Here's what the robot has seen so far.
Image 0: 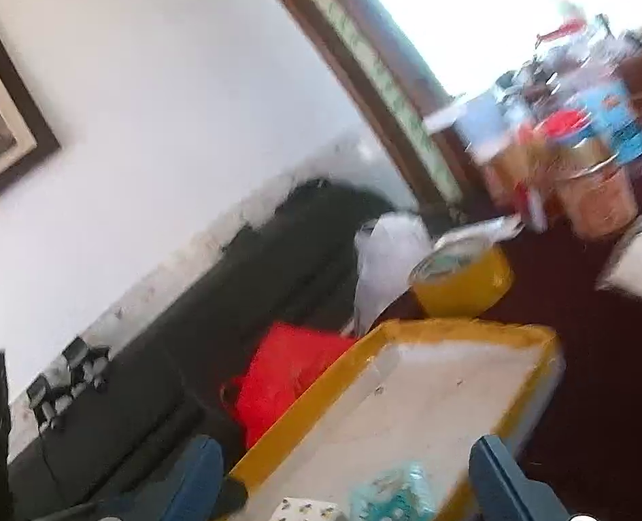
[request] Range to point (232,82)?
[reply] 157cm
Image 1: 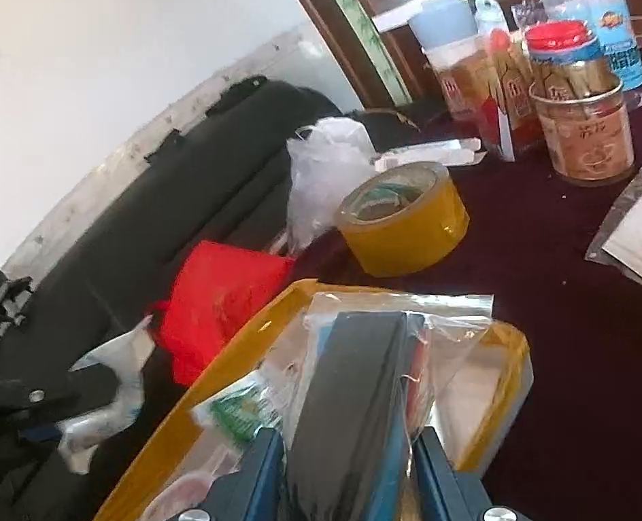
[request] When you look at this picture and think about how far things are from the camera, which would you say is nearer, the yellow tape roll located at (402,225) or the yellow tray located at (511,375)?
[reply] the yellow tray
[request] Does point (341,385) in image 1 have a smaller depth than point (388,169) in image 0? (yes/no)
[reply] yes
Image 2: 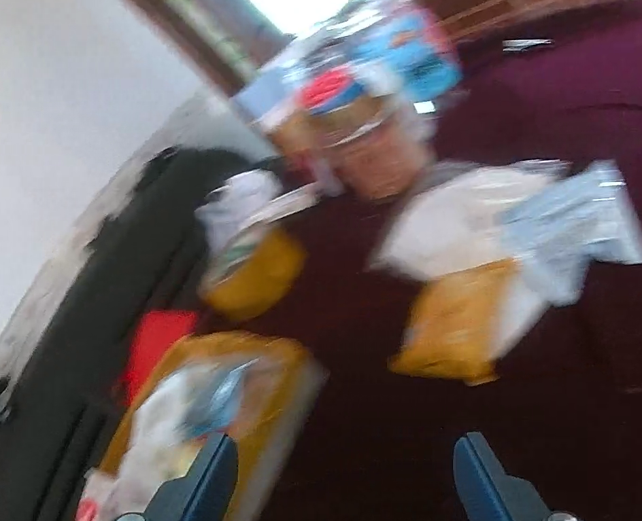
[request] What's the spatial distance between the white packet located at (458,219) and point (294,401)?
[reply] 18cm
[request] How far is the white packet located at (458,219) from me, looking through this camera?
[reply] 30cm
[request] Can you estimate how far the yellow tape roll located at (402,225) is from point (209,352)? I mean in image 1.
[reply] 59cm
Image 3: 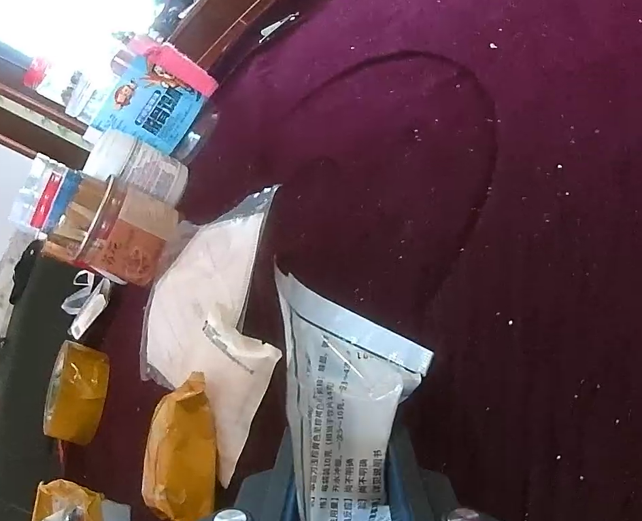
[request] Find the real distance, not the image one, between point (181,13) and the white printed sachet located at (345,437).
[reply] 126cm
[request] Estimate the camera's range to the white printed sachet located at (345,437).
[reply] 9cm
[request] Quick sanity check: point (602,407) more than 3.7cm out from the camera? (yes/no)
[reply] yes
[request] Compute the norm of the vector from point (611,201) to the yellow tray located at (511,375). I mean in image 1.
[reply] 20cm
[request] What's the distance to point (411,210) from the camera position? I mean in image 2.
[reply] 34cm
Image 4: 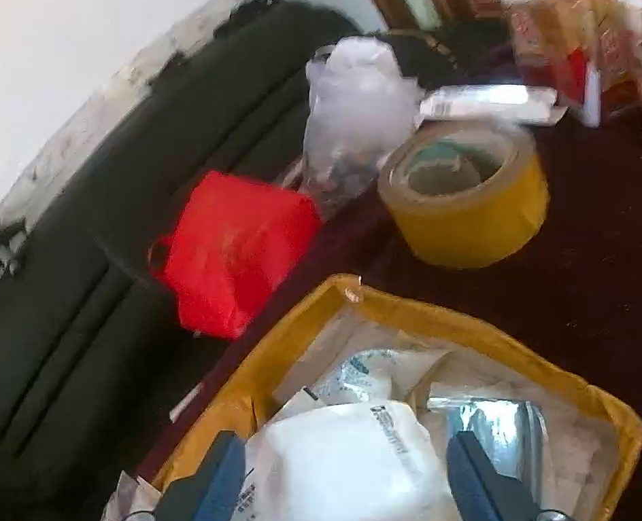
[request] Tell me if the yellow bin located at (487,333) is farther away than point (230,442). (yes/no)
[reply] yes
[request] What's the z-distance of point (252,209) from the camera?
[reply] 77cm
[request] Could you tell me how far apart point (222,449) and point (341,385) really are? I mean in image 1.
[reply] 21cm
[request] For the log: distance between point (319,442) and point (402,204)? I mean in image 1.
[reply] 29cm
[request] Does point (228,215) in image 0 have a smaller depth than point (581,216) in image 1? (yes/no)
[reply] no
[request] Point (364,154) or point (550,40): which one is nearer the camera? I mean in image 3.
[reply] point (550,40)
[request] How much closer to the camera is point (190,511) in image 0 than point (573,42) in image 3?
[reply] 7cm
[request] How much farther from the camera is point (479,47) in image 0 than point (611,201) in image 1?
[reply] 112cm
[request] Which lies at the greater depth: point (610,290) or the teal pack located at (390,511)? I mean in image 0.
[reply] point (610,290)
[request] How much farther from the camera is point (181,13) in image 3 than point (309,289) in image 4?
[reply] 69cm
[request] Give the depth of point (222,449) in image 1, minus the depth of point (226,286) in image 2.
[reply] -14cm
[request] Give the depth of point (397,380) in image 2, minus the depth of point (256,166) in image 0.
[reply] -136cm
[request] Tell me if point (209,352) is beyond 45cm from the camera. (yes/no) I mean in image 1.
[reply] yes
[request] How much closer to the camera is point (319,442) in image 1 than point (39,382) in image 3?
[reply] 96cm
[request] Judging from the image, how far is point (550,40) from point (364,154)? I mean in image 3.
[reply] 11cm
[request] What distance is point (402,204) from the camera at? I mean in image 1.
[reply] 37cm
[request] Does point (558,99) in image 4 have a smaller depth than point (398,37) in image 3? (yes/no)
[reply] no
